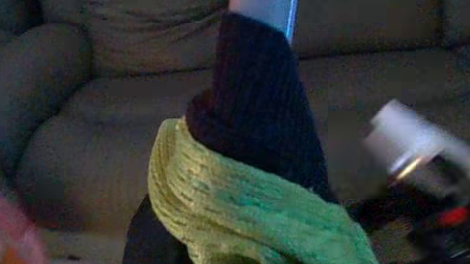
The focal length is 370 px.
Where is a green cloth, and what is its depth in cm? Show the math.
Pixel: (253, 228)
Opposite edges: (193, 262), (340, 206)
Span in the image = √((340 − 193)² + (262 − 206)²) = 157 px
Real span ≈ 2.5 cm
Depth = focal length × real span / span in the image = 370 × 2.5 / 157 = 5.9 cm
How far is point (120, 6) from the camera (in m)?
1.033
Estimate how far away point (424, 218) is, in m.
0.196
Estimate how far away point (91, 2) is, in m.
1.058
